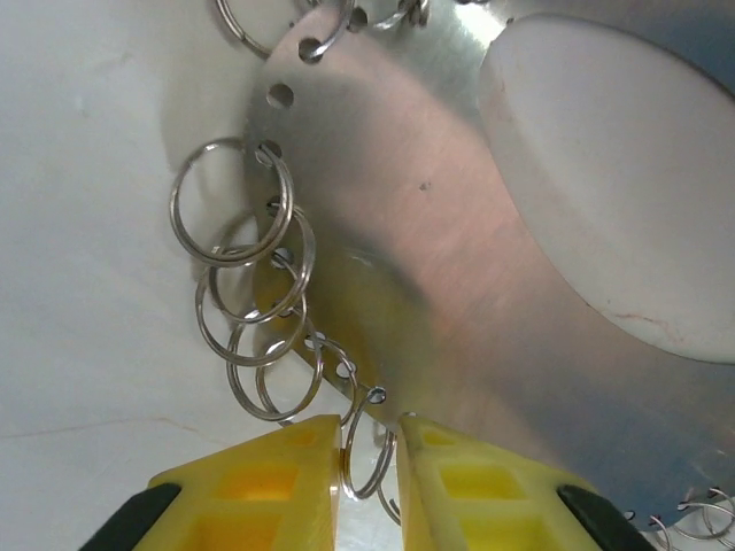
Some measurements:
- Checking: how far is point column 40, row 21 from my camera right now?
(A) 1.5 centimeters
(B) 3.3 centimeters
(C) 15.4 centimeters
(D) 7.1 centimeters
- (D) 7.1 centimeters
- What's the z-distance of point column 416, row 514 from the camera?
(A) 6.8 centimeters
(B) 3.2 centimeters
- (A) 6.8 centimeters
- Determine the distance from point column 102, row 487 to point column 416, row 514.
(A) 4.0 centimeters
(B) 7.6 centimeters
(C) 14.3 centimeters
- (B) 7.6 centimeters
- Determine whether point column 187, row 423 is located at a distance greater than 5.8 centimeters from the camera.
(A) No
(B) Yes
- (B) Yes
